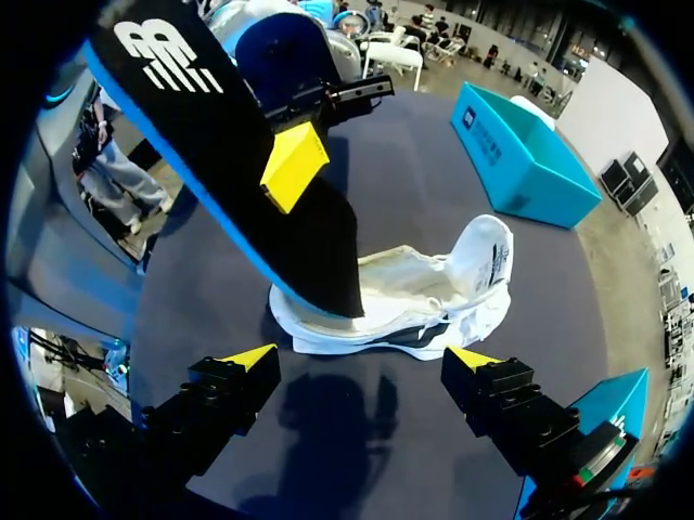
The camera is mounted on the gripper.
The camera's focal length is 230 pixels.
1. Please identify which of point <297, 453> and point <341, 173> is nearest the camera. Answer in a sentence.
Of point <297, 453> and point <341, 173>, nearest the camera position is point <297, 453>.
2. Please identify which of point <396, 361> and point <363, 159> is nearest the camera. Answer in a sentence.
Of point <396, 361> and point <363, 159>, nearest the camera position is point <396, 361>.
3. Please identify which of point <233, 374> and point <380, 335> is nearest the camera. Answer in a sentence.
Of point <233, 374> and point <380, 335>, nearest the camera position is point <233, 374>.
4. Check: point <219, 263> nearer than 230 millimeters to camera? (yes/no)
no
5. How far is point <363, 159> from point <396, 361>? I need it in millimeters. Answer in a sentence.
A straight line from point <363, 159> to point <396, 361> would be 358 millimeters long.
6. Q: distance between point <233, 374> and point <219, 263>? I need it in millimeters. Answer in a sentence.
Between point <233, 374> and point <219, 263>, the distance is 273 millimeters.
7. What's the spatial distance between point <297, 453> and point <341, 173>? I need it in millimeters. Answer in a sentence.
In the real scene, point <297, 453> and point <341, 173> are separated by 435 millimeters, point to point.
